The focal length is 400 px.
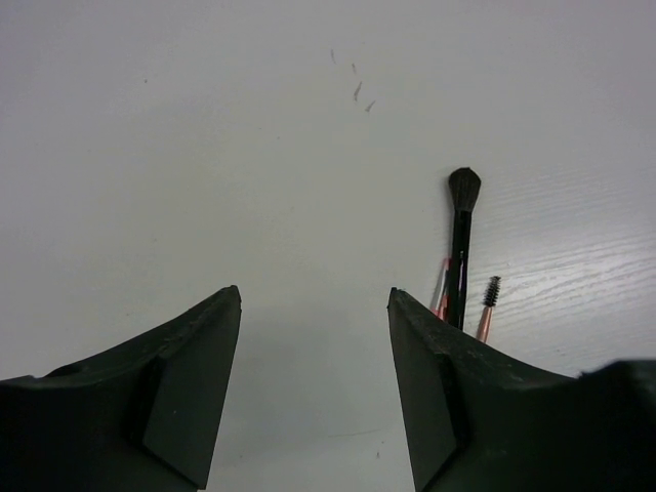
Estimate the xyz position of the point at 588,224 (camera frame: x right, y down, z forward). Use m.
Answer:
(0.181, -0.015, 0.280)

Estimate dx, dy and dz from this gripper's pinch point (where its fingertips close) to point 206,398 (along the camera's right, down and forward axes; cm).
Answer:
(-2.8, 2.3, -3.9)

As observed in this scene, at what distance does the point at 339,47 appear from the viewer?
334mm

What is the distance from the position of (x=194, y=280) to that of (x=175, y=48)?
21.2cm

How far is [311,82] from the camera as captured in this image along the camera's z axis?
333 millimetres

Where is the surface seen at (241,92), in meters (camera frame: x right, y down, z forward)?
(-0.077, -0.131, 0.342)

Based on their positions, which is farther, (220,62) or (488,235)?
(220,62)

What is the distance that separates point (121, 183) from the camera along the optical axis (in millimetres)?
346

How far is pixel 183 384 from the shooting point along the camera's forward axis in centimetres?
9.3

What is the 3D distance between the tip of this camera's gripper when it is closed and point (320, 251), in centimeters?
15.9

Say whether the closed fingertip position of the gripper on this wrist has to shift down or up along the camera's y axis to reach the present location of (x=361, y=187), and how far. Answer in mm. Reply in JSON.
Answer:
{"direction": "up", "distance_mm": 64}

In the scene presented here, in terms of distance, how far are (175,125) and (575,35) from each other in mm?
329

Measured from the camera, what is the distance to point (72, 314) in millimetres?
333

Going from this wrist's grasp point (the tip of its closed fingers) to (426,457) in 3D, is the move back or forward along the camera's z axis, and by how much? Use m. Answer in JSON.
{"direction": "back", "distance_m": 0.058}

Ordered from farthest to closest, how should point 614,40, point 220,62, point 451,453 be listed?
point 220,62
point 614,40
point 451,453

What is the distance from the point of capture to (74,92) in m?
0.37

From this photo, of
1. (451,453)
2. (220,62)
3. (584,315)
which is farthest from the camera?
(220,62)

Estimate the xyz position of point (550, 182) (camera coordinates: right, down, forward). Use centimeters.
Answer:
(15.8, -4.6, 28.8)

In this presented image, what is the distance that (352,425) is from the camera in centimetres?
28.3

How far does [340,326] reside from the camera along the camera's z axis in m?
0.30

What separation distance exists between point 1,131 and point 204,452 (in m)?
0.42

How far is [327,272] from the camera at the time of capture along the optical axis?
0.30 meters

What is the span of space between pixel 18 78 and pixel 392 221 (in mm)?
383

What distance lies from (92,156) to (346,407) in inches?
12.03

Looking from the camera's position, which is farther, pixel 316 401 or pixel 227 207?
pixel 227 207

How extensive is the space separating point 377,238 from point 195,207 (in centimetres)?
15.2

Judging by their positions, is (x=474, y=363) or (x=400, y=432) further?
(x=400, y=432)
